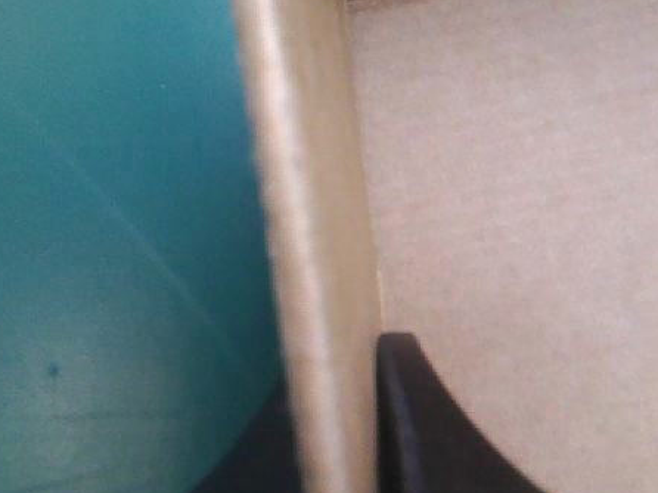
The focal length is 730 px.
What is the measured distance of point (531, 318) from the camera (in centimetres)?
14.9

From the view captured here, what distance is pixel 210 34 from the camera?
0.535ft

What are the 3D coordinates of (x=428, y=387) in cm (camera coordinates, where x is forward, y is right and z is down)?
(9.7, 1.3, 1.8)

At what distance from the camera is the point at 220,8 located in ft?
0.534

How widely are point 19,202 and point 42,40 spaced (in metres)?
0.037

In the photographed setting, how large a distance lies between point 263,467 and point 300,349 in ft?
0.044

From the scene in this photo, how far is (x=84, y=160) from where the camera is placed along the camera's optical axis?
16.8cm

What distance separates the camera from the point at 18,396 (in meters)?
0.173

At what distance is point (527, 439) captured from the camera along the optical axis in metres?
0.150

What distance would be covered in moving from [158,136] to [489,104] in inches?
2.92

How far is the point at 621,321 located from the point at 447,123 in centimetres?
5.3

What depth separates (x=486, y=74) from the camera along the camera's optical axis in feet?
0.488

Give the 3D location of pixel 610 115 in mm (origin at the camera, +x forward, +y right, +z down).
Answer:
(147, 58, -27)

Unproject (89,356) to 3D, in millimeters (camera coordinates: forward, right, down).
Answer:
(172, -55, 25)

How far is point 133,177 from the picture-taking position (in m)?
0.167

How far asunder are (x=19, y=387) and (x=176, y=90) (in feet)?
0.252

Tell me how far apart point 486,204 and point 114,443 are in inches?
3.94

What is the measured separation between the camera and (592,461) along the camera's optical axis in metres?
0.148
